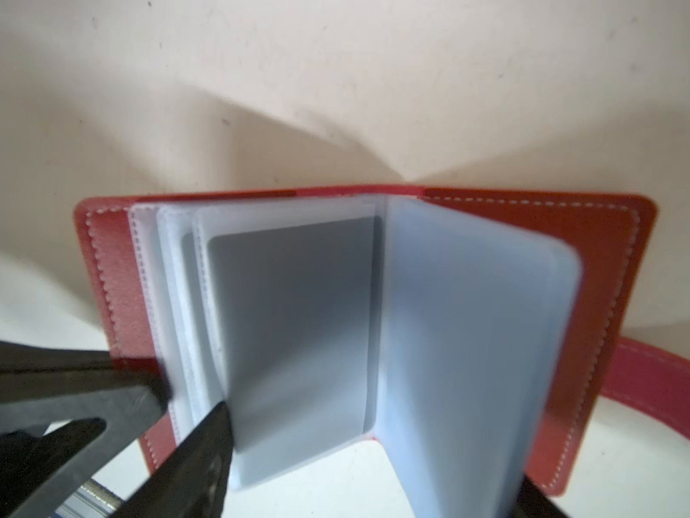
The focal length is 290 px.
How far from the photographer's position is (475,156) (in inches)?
3.39

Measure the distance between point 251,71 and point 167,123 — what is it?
0.04m

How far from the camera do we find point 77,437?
0.09m

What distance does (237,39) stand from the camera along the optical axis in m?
0.09

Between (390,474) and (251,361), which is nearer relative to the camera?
(251,361)

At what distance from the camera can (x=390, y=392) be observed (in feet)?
0.33

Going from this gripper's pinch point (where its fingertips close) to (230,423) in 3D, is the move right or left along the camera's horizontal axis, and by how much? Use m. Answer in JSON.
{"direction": "left", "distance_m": 0.034}

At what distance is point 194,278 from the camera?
0.250ft

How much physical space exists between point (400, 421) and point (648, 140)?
0.10 metres

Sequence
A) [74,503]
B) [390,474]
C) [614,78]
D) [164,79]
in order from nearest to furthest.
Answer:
[614,78] < [164,79] < [390,474] < [74,503]

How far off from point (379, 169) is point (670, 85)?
7.2 cm

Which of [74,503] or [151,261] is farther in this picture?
[74,503]

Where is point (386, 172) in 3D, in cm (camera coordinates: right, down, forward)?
(1.3, -2.6, 9.3)

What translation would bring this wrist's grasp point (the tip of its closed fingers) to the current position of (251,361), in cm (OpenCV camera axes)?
(-2.4, -2.1, -1.2)

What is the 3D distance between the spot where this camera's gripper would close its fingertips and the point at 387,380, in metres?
0.02

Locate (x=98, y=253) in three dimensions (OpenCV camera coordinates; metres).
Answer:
(-0.070, -0.002, 0.079)

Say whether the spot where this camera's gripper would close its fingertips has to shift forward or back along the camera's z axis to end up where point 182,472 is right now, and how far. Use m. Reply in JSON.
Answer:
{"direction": "back", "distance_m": 0.029}

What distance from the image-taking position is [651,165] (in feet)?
0.26

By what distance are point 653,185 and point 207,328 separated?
0.13 metres

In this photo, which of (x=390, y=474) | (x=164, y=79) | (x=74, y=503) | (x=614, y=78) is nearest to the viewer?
(x=614, y=78)

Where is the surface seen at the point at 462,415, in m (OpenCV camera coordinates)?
(0.028, 0.034, 0.070)

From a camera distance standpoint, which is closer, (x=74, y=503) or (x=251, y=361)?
(x=251, y=361)

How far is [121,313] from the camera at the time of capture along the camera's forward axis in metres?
0.09

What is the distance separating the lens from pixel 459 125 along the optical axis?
0.276 feet

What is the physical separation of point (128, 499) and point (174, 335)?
3.9 centimetres

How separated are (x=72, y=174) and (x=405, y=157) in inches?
5.49

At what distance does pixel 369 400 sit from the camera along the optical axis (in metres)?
0.11
